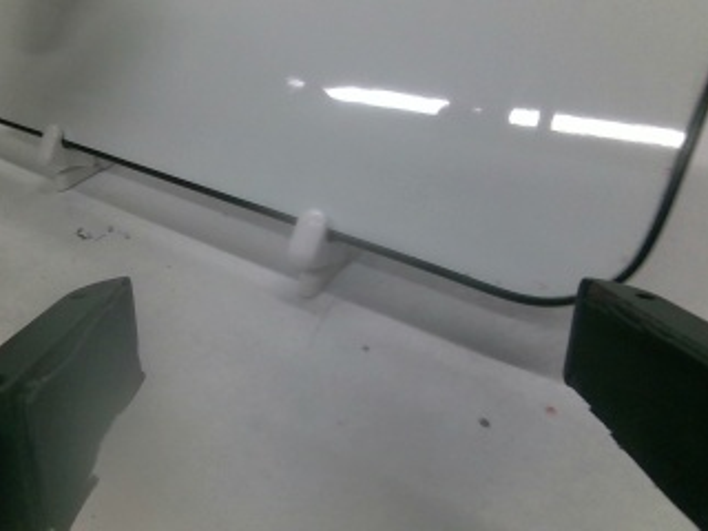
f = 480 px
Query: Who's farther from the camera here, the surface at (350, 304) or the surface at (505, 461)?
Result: The surface at (350, 304)
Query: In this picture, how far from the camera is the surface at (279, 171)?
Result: 18.9 cm
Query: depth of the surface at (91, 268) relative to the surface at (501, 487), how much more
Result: 6.6 cm
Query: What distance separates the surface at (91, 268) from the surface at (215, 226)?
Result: 5.9 cm
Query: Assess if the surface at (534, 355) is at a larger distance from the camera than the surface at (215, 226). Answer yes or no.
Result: No
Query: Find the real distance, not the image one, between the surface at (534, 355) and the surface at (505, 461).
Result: 4.3 cm
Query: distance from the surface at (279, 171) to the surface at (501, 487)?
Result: 13.2 cm
